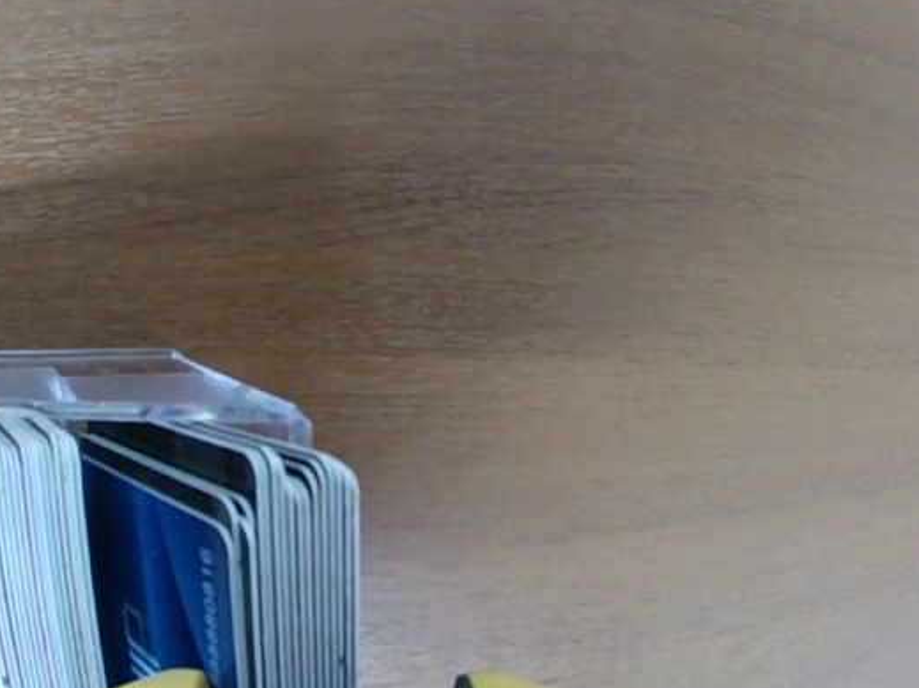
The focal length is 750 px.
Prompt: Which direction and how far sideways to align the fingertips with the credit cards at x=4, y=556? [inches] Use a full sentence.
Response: Laterally, the credit cards at x=4, y=556 lies away from the gripper tips by 2.2 in left.

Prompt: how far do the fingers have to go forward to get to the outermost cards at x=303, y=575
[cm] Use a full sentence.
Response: Ignoring sideways offset, the outermost cards at x=303, y=575 is ahead of the fingertips along the approach axis by 0.6 cm.

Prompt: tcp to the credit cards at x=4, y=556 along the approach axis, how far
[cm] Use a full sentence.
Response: To be level with the credit cards at x=4, y=556, the gripper must still advance 1.3 cm.

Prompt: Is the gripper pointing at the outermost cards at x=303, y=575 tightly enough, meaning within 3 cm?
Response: Yep

